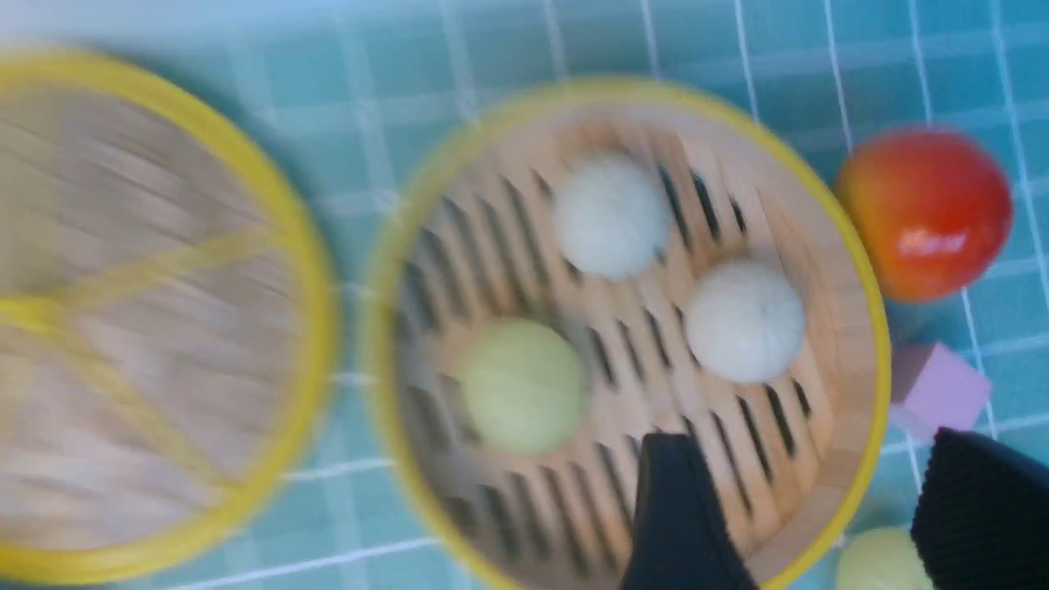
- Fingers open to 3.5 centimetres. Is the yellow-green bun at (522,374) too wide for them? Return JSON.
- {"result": true}
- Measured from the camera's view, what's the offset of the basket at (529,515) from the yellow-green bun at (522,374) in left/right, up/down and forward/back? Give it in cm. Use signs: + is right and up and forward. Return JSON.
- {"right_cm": 0.3, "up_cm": -6.4, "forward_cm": 2.5}
